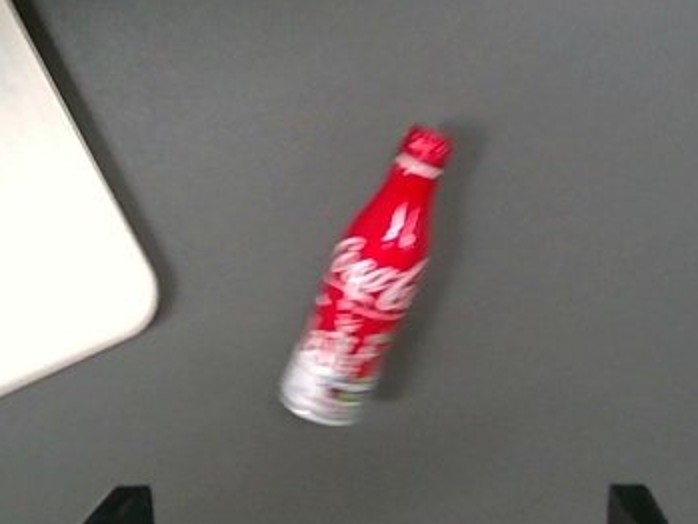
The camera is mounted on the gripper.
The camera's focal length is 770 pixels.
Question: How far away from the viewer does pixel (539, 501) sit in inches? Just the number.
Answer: 20.2

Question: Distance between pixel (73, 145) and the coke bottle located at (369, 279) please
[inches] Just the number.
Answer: 8.7

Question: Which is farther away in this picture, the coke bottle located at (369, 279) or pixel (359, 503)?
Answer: pixel (359, 503)

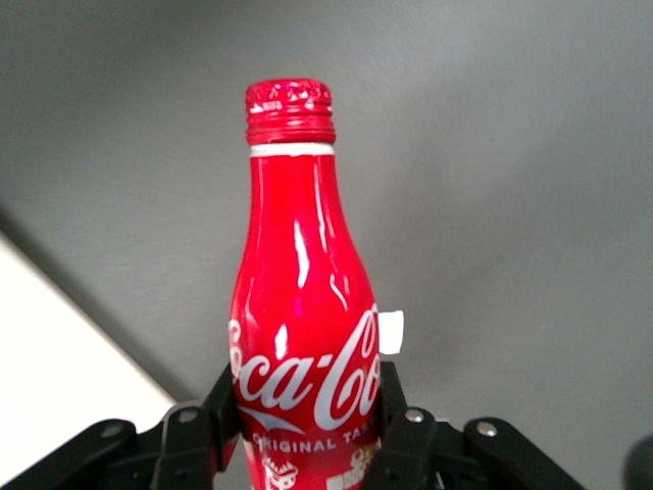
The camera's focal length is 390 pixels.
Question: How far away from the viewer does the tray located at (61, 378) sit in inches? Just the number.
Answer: 10.4

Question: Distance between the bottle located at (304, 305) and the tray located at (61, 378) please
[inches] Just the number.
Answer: 9.8

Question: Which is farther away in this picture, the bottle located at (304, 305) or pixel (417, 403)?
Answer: pixel (417, 403)

